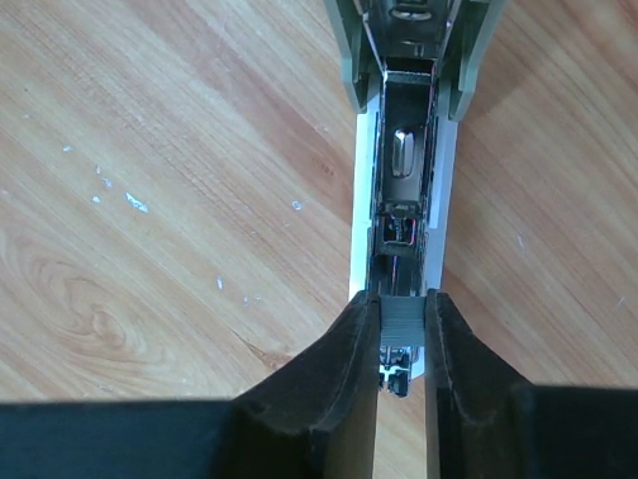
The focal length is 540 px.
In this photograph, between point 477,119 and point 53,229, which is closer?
point 477,119

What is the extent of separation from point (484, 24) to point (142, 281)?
0.486 ft

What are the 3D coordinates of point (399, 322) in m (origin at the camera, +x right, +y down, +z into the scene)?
(0.023, 0.023, 0.149)

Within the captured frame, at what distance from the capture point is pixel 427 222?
14.4 cm

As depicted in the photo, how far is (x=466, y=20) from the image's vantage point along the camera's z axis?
0.333ft

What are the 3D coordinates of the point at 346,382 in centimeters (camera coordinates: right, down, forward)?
(0.4, 2.2, 8.5)

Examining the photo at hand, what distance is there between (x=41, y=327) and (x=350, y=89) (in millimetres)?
155

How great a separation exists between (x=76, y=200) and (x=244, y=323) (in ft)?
0.228

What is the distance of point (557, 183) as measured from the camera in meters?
0.164

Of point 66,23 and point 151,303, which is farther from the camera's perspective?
point 151,303

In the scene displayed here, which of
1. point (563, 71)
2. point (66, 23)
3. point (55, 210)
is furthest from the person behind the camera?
point (55, 210)

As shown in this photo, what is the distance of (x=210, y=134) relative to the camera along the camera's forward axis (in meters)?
0.179

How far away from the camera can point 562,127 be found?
6.25 inches

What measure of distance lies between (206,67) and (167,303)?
0.083 metres

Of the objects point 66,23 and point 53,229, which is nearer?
point 66,23

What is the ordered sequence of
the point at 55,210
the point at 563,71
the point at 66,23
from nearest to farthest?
the point at 563,71 < the point at 66,23 < the point at 55,210

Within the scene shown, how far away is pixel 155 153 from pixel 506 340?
0.134m

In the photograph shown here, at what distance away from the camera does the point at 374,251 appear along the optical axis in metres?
0.149

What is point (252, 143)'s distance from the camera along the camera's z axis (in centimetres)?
17.8

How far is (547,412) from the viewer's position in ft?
0.104

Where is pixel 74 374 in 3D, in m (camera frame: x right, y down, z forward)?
(-0.091, 0.051, 0.219)

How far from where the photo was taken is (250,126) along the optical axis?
0.578 feet

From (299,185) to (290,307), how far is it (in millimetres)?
44
